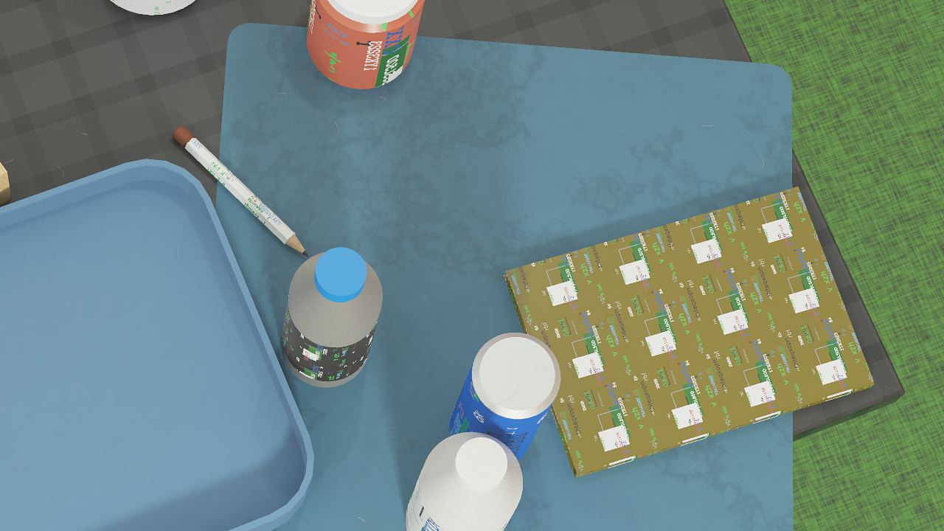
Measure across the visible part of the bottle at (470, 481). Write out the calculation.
Real size ~ 6.2 cm
Opposite edges: (417, 481), (522, 481)
Size in pixels = 522 - 417 = 105 px
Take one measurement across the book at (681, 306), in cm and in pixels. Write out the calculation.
Real size ~ 14.3 cm
Opposite edges: (657, 227), (721, 433)
Size in pixels = sqrt((721 - 657)**2 + (433 - 227)**2) = 216 px
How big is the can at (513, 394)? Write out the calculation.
Real size ~ 5.1 cm
Opposite edges: (467, 375), (548, 409)
Size in pixels = sqrt((548 - 467)**2 + (409 - 375)**2) = 88 px
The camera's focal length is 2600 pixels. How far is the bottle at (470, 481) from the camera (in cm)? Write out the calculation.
Depth = focal length * real size / size in pixels = 2600 * 6.2 / 105 = 153.5 cm
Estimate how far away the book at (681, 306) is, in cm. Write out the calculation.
Depth = focal length * real size / size in pixels = 2600 * 14.3 / 216 = 172.1 cm
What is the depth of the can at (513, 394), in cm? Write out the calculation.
Depth = focal length * real size / size in pixels = 2600 * 5.1 / 88 = 150.7 cm
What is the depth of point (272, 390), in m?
1.65
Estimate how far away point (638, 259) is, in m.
1.69
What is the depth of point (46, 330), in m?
1.64
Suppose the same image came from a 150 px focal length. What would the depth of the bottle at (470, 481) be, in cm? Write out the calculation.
Depth = focal length * real size / size in pixels = 150 * 6.2 / 105 = 8.9 cm
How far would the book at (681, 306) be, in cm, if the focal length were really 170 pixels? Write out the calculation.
Depth = focal length * real size / size in pixels = 170 * 14.3 / 216 = 11.3 cm
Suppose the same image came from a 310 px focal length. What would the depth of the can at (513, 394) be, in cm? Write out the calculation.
Depth = focal length * real size / size in pixels = 310 * 5.1 / 88 = 18.0 cm
